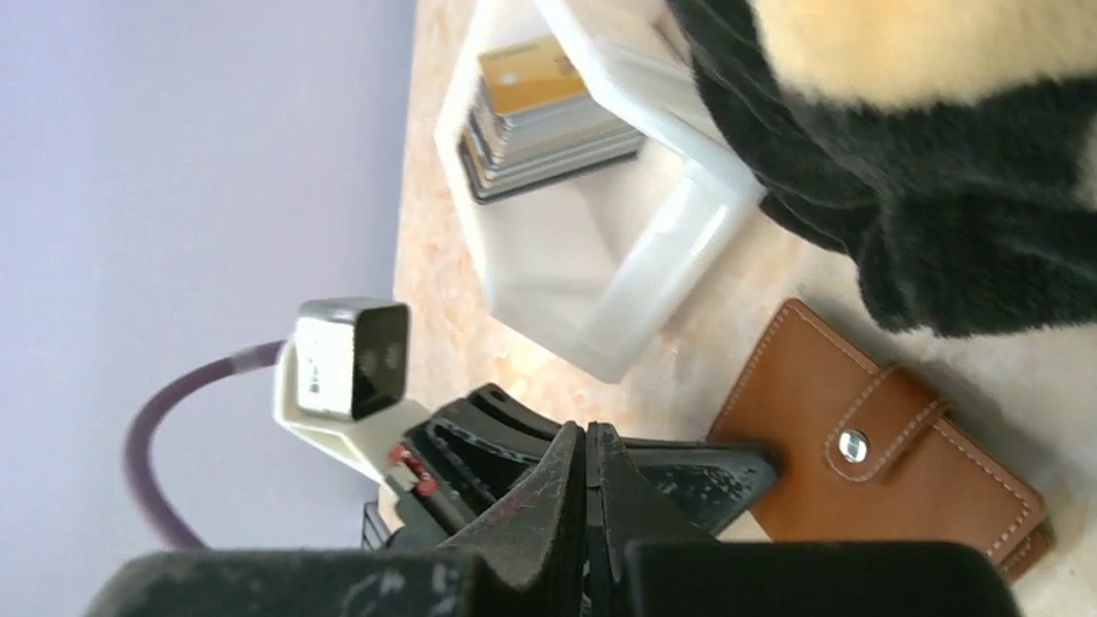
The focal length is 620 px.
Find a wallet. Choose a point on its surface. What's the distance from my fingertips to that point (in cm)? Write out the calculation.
Where the fingertips would meet: at (591, 433), depth: about 14.9 cm
Wallet: at (887, 475), depth: about 18.6 cm
Ahead = object depth - fingertip depth = 18.6 - 14.9 = 3.7 cm
Right of the fingertips: about 8.8 cm
Down from the fingertips: about 1.8 cm
Distance = sqrt(ahead^2 + right^2 + down^2) = sqrt(3.7^2 + 8.8^2 + 1.8^2) = 9.7 cm
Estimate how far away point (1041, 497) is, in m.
0.16
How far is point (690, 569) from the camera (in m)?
0.03
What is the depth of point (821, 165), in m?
0.16
